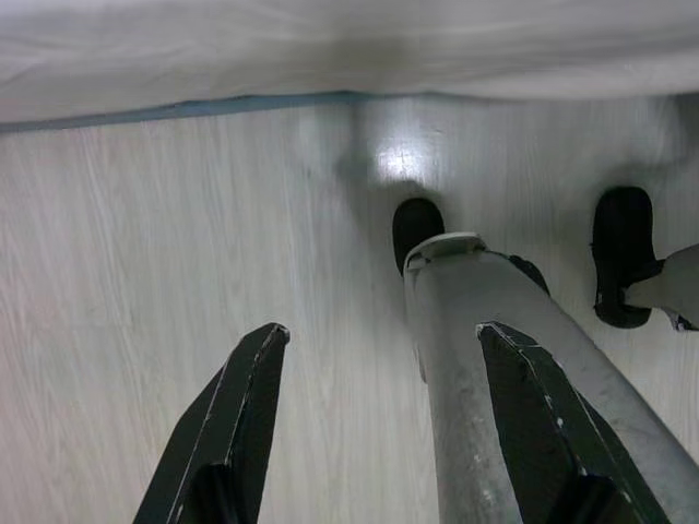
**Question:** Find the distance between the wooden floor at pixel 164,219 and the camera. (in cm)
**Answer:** Approximately 61.1 cm

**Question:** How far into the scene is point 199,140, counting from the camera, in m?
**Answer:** Approximately 0.590 m

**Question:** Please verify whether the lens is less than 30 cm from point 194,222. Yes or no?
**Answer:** No

